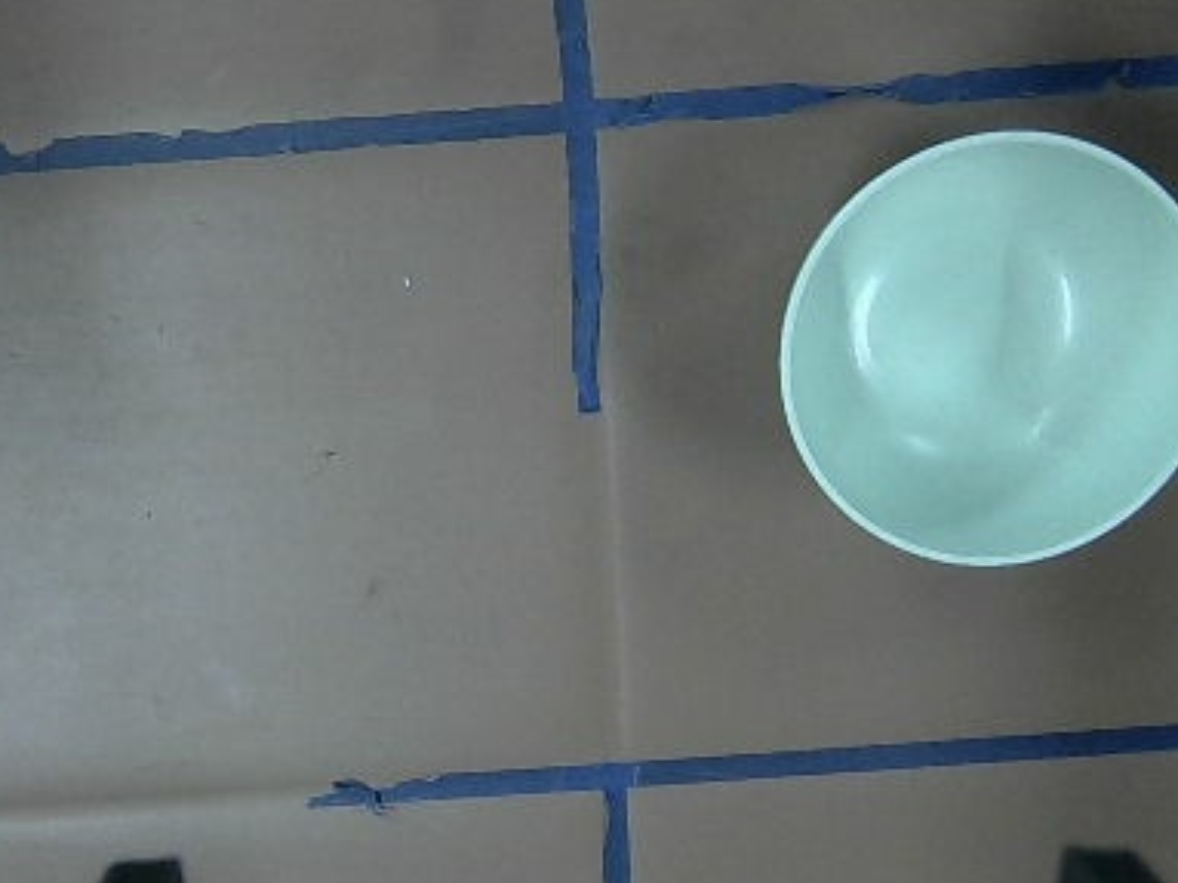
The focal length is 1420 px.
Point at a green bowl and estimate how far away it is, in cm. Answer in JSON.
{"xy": [1004, 327], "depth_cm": 48.4}
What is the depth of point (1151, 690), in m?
0.52
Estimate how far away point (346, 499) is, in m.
0.50
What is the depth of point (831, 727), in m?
0.52
